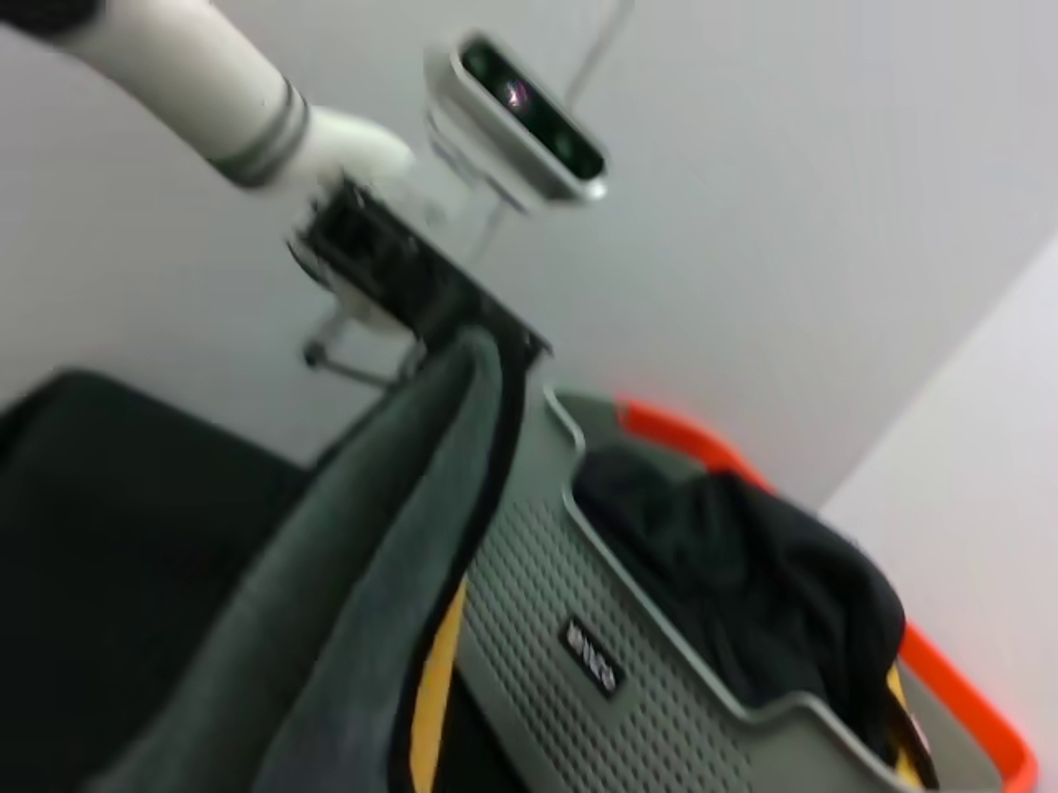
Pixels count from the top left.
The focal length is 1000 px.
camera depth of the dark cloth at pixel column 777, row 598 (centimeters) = 59.6
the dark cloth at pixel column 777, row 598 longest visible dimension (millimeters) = 226
